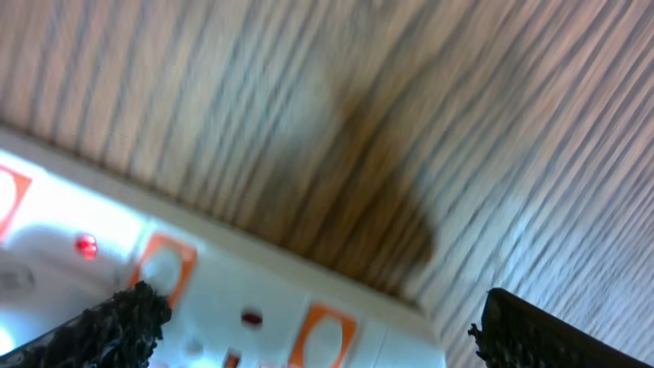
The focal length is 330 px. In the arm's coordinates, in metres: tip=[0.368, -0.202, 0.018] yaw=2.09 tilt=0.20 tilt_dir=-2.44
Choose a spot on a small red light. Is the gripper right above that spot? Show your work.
Small red light: pixel (85, 243)
Where the gripper would land: (324, 287)
Gap right in the picture ~ -0.072 m
Gap up in the picture ~ 0.016 m
Picture right, in the arm's axes = (cos(yaw), sin(yaw)) = (cos(2.09), sin(2.09)) = (-0.496, 0.868)
Picture up, in the arm's axes = (-sin(yaw), cos(yaw)) = (-0.868, -0.496)
Move = gap right * picture right + gap up * picture up = -0.072 * (-0.496, 0.868) + 0.016 * (-0.868, -0.496) = (0.022, -0.070) m
New position = tip + move = (0.368, -0.202) + (0.022, -0.070) = (0.390, -0.272) m
Distance to move = sqrt(0.022**2 + (-0.070)**2) = 0.073 m
Lined up (within 0.02 m)? 0.073 >= 0.02, so no
